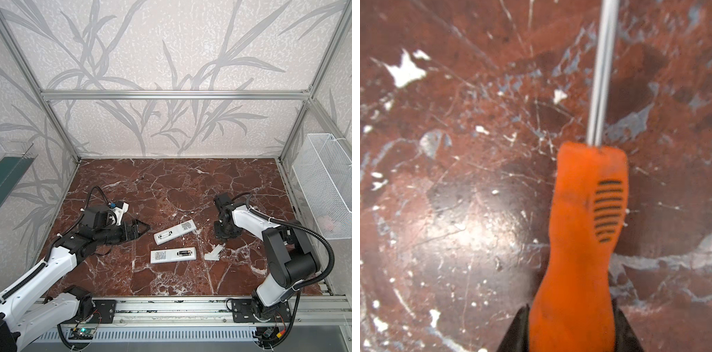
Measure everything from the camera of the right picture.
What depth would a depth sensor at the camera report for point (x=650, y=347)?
10.1cm

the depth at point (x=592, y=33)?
7.3cm

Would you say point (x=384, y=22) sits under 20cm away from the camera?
Yes

